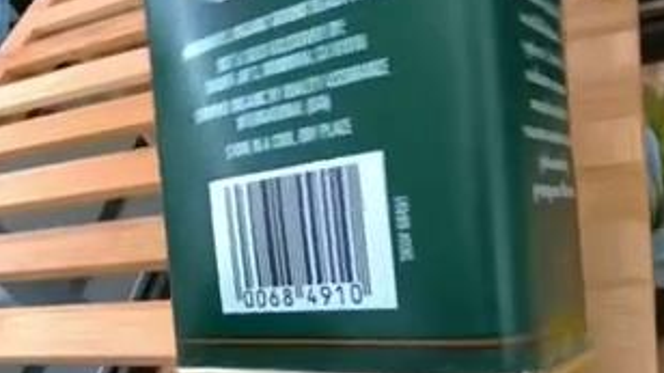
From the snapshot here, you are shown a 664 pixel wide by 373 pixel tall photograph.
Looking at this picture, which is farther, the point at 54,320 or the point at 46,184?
the point at 46,184

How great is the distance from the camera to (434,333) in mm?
80

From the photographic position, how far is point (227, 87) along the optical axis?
10.0 centimetres

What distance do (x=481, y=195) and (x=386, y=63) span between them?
2.0cm

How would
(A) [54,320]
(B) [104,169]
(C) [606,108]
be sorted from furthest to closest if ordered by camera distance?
(B) [104,169] > (A) [54,320] > (C) [606,108]

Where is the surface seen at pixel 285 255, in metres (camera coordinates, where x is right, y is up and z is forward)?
(-0.006, -0.009, 0.093)

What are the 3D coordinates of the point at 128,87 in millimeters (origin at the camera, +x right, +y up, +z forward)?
(-71, 34, 246)

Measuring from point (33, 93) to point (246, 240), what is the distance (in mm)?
199

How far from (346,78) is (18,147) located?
190 mm

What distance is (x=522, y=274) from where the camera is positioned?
3.08 inches

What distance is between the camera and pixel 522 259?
0.258 ft

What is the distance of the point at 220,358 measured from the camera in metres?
0.100

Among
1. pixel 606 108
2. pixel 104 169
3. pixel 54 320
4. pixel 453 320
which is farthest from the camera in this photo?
pixel 104 169

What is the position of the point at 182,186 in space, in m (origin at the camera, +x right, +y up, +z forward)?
(-0.023, 0.000, 0.105)

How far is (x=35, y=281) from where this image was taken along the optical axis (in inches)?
8.14

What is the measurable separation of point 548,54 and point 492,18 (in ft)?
0.043

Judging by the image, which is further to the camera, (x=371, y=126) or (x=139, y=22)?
(x=139, y=22)

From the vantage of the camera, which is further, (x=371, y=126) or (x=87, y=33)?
(x=87, y=33)

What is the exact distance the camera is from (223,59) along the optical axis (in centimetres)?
10.0

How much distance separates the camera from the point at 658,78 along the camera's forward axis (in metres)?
0.349

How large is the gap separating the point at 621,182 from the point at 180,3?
0.081 meters

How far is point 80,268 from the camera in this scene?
0.187 meters
